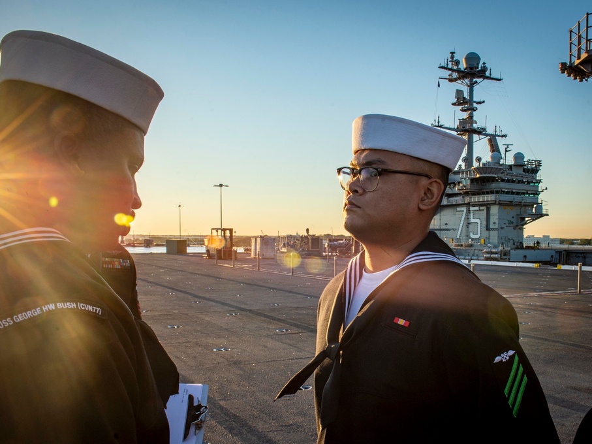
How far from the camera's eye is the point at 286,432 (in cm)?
401

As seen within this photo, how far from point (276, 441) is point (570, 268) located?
30.3 m

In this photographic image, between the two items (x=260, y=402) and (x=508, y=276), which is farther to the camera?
(x=508, y=276)

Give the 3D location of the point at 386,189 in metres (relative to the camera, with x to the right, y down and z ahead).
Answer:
(0.53, -0.19, 2.57)

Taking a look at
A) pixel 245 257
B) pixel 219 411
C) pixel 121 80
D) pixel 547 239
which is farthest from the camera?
pixel 547 239

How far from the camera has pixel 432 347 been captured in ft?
6.52

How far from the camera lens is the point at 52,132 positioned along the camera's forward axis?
123 cm

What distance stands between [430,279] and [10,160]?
1.77 metres

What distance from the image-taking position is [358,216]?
262 cm

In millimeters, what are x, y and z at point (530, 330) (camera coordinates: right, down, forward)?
(4666, 2147, 8874)

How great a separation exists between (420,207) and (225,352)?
16.1 ft

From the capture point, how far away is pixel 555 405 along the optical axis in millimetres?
4812

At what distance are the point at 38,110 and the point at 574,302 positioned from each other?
14.9m

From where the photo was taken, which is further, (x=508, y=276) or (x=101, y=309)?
(x=508, y=276)

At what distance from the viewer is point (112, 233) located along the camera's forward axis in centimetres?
137

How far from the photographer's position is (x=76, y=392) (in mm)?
948

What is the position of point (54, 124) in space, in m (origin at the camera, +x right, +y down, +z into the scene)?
(-0.68, -0.28, 1.23)

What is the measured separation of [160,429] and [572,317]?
1154 cm

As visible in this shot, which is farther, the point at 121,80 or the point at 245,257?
the point at 245,257

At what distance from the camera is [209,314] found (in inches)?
395

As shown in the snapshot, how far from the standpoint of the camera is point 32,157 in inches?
47.7

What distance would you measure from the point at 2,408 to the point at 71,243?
1.41ft

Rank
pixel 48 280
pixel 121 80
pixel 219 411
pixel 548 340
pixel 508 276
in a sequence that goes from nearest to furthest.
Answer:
1. pixel 48 280
2. pixel 121 80
3. pixel 219 411
4. pixel 548 340
5. pixel 508 276
